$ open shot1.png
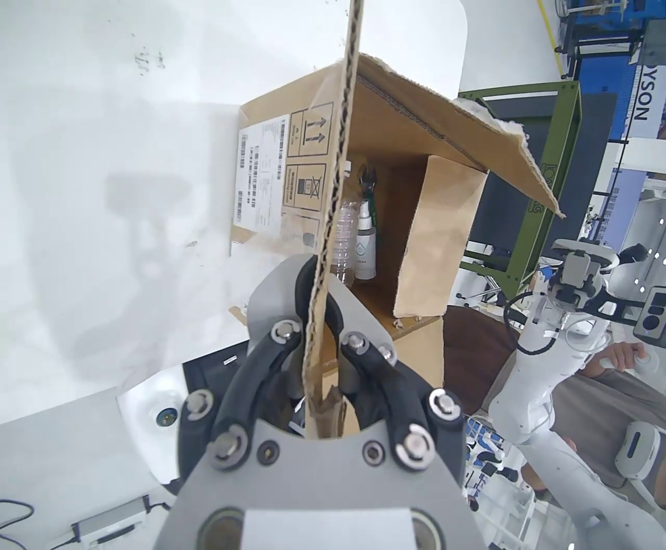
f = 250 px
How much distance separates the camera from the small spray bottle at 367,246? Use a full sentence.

Along the camera's viewing axis, the small spray bottle at 367,246 is 380 mm out.

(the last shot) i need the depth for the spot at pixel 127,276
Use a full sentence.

The spot at pixel 127,276 is at a depth of 239 mm.

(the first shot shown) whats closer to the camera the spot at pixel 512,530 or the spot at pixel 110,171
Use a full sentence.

Between the spot at pixel 110,171 and the spot at pixel 512,530, the nearer to the camera turns out to be the spot at pixel 110,171.

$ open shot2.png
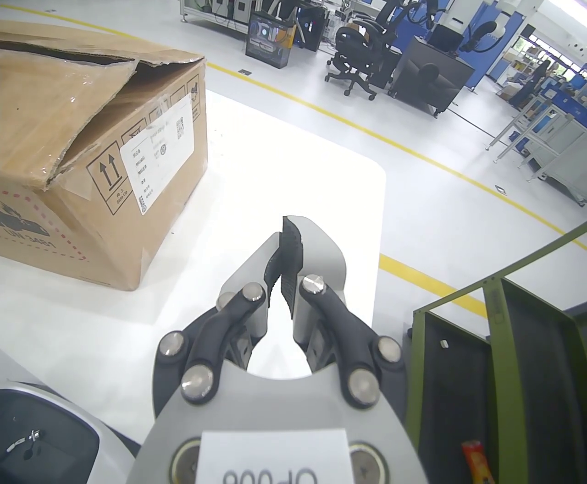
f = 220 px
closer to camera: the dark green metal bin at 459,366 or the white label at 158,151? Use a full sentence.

Out of the dark green metal bin at 459,366 and the white label at 158,151, closest to the camera is the white label.

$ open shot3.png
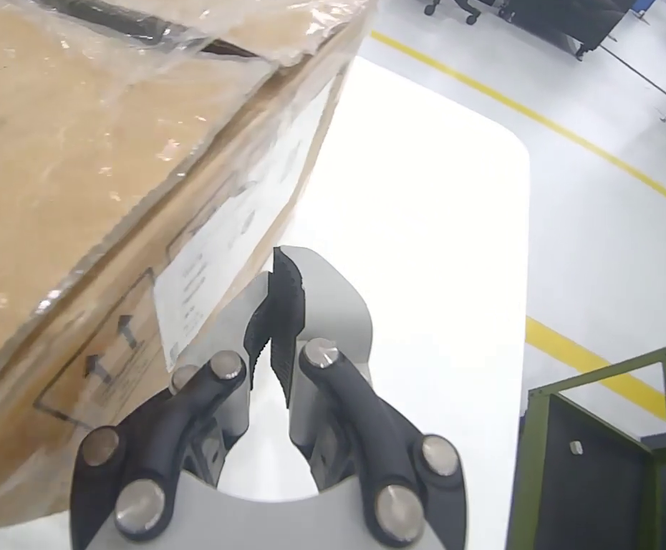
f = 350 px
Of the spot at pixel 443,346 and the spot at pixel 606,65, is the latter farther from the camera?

Yes

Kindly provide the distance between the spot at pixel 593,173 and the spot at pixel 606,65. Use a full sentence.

distance from the spot at pixel 593,173 to the spot at pixel 606,65 is roughly 1940 mm

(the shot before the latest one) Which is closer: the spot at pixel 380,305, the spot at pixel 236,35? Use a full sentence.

Of the spot at pixel 236,35 and the spot at pixel 380,305, the one nearer the lens is the spot at pixel 380,305.

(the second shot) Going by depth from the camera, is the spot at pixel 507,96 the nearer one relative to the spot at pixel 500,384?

No

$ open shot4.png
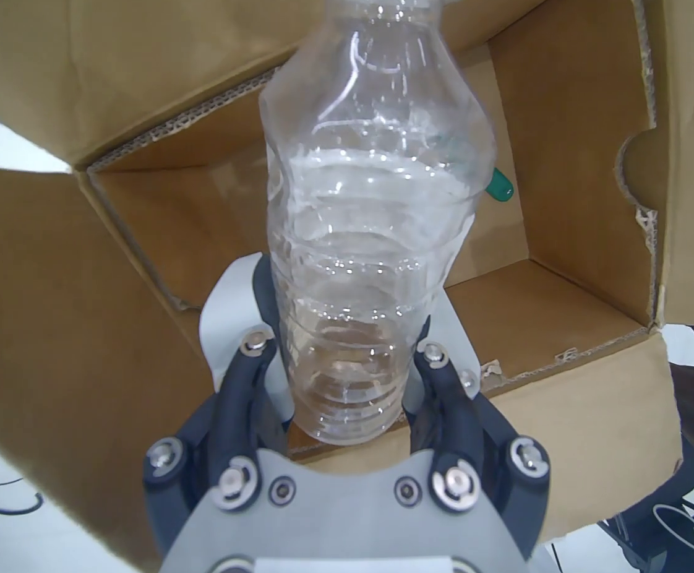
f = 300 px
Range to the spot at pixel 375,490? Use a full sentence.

The spot at pixel 375,490 has a depth from the camera of 57 mm.

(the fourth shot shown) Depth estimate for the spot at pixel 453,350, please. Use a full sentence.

Judging by eye, the spot at pixel 453,350 is 99 mm from the camera.

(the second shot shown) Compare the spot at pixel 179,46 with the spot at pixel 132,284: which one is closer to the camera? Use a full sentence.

Looking at the spot at pixel 179,46 and the spot at pixel 132,284, the camera sits closer to the spot at pixel 132,284.

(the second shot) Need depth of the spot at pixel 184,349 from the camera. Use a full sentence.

Judging by eye, the spot at pixel 184,349 is 71 mm from the camera.

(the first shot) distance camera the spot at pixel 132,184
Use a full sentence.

The estimated depth of the spot at pixel 132,184 from the camera is 219 mm.

